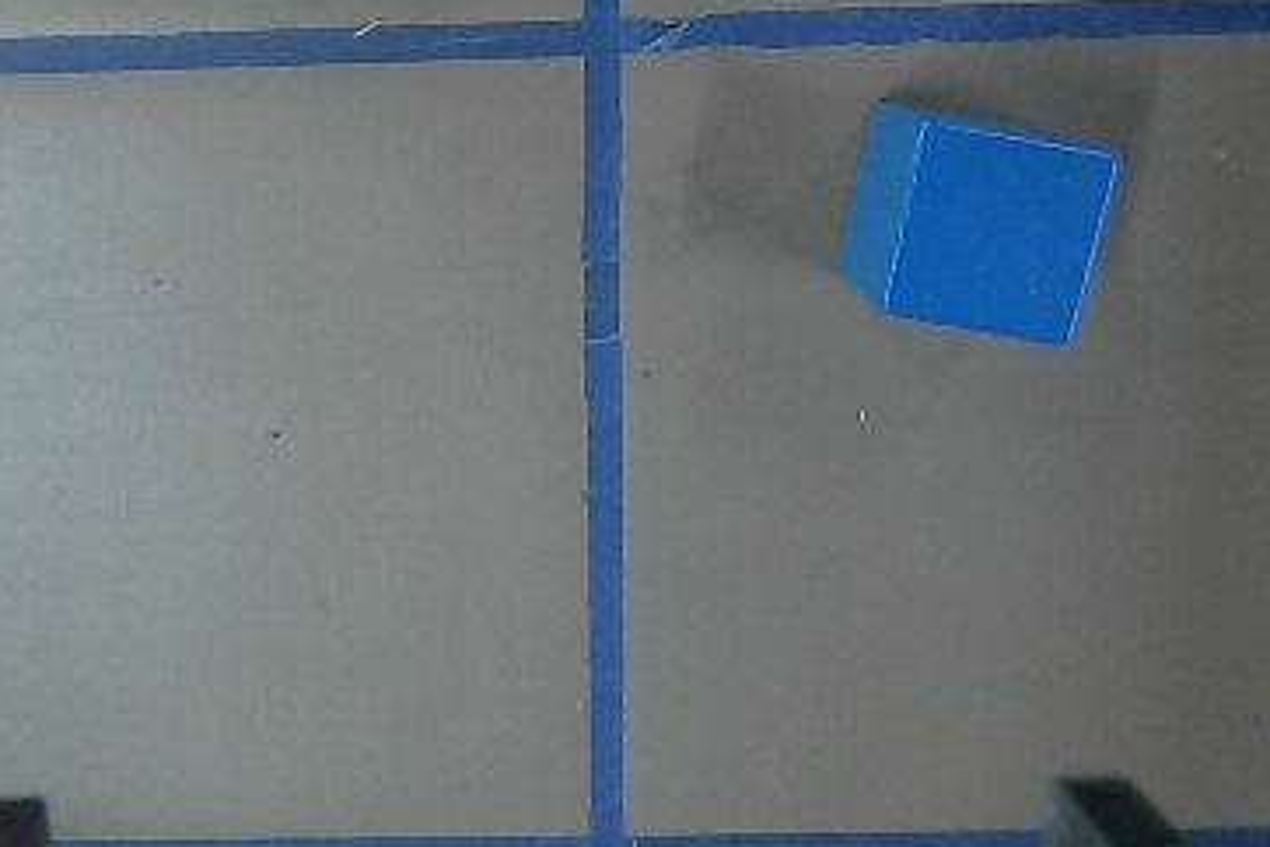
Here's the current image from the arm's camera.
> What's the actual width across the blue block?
Around 6.0 cm.
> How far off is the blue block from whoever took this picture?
Around 39.4 cm.
